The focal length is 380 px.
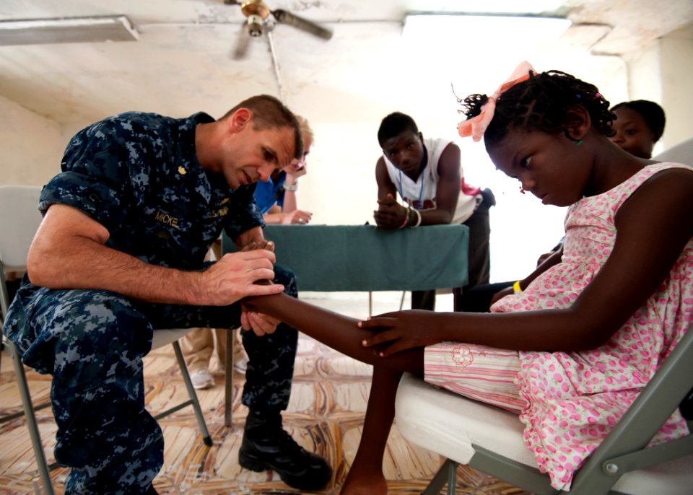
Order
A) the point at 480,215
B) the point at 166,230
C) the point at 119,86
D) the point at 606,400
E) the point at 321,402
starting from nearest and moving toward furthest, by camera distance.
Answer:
the point at 606,400, the point at 166,230, the point at 321,402, the point at 480,215, the point at 119,86

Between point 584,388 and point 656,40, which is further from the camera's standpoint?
point 656,40

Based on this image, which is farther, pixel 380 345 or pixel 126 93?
pixel 126 93

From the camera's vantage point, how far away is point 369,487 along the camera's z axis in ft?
2.65

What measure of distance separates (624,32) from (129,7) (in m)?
5.21

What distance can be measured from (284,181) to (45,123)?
6203 millimetres

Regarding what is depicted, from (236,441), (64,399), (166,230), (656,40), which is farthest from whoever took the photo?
(656,40)

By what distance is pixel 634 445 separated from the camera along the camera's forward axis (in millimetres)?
543

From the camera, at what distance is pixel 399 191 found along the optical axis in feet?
8.30

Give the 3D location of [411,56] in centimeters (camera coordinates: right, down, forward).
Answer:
(78, -227, 457)

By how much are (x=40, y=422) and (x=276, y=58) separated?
429cm

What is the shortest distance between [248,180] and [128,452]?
32.9 inches

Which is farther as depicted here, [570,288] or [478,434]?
[570,288]

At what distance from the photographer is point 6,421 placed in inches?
60.6

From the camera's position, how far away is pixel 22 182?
5.79 metres

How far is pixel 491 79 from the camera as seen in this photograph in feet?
16.8

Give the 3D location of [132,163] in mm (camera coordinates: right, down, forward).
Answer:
(-590, -232, 1060)

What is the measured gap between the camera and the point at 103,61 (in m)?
4.75

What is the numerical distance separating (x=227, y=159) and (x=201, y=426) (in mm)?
1050

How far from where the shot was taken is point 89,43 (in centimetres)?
432

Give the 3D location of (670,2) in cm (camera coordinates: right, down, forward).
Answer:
(318, -240, 377)

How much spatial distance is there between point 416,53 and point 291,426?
4289mm

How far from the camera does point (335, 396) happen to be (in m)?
2.00
